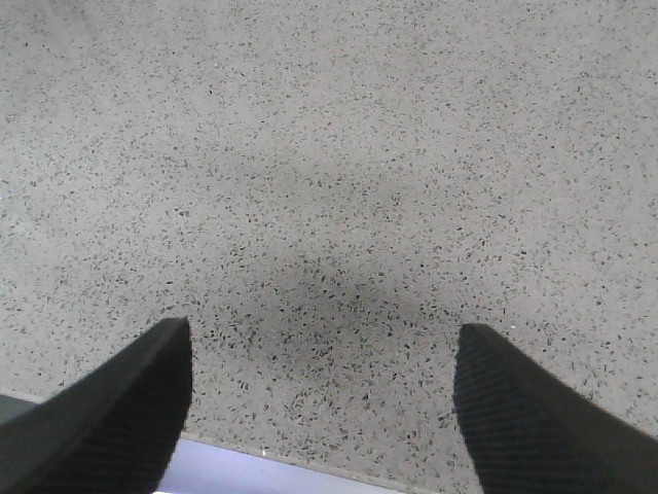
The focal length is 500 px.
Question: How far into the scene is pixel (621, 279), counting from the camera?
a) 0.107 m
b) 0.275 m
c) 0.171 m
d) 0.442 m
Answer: b

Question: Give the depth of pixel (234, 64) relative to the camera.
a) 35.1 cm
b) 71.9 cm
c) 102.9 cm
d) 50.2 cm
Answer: a

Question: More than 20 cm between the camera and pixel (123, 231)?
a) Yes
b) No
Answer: a

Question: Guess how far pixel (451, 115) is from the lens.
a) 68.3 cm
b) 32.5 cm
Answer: b

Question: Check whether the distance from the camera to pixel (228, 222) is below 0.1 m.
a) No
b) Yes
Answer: a

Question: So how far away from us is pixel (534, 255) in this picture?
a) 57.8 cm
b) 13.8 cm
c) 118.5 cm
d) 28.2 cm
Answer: d

